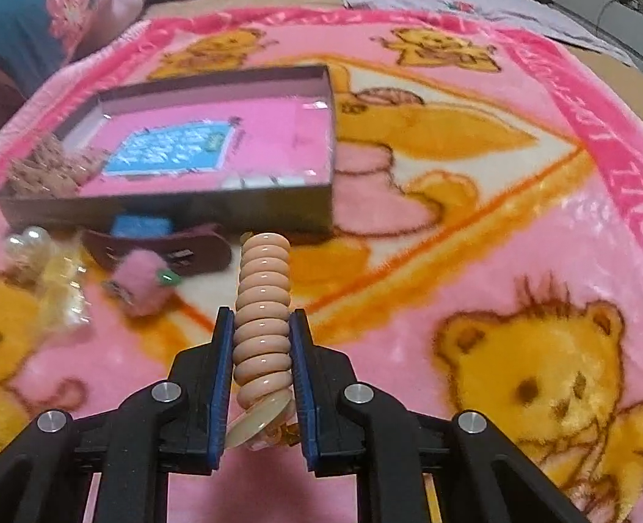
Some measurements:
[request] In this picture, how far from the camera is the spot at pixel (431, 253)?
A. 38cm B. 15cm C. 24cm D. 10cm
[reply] C
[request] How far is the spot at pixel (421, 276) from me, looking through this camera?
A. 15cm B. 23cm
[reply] B
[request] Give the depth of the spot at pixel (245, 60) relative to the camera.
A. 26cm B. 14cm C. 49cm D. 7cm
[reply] C
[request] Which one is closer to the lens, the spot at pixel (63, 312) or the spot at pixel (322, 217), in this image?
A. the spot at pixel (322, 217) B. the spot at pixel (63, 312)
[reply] B
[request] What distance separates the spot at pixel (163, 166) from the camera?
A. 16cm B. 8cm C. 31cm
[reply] C
